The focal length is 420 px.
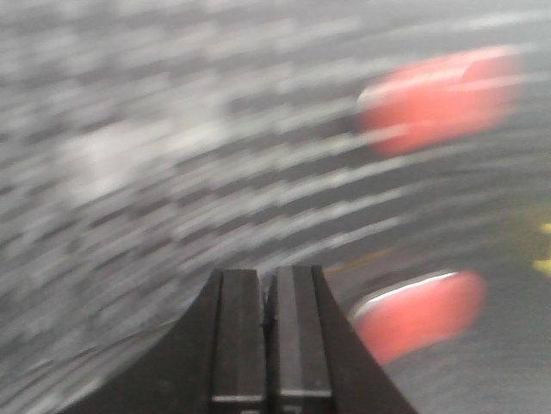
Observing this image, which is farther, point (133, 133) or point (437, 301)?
point (437, 301)

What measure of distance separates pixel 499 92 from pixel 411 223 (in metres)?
0.07

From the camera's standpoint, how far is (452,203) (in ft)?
0.72

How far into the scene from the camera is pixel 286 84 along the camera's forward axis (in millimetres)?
167

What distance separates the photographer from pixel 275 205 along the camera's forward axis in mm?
184

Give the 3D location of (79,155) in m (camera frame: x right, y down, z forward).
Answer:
(-0.064, -0.011, 0.148)

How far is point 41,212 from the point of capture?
0.472 feet

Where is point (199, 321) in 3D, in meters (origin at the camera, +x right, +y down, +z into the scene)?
(-0.013, 0.027, 0.086)

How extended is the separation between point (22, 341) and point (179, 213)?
73mm

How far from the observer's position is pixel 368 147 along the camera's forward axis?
188 mm

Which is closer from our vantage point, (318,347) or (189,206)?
(318,347)

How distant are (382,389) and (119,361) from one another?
0.14 m

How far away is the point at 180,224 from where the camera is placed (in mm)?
166

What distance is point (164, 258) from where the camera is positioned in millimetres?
169

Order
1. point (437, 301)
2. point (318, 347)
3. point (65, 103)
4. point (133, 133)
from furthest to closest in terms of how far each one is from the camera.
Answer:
point (437, 301)
point (133, 133)
point (65, 103)
point (318, 347)

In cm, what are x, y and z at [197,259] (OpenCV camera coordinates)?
(-2.9, 3.0, 18.0)

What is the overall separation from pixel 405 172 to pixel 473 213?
5.5 centimetres

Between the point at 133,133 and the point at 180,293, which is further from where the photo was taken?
the point at 180,293

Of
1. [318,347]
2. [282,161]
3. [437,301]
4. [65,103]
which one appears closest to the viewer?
[318,347]

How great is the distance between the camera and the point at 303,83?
168 mm

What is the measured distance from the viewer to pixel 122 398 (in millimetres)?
64

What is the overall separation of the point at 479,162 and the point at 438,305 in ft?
0.26

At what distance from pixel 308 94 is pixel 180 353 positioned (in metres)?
0.12
